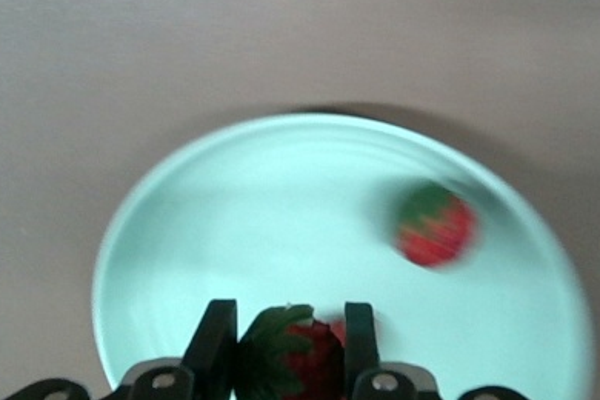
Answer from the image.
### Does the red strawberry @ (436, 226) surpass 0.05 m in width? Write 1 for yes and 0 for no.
0

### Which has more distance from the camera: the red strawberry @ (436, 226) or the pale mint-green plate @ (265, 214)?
The pale mint-green plate.

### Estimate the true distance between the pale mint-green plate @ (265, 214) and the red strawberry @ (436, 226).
76 mm.

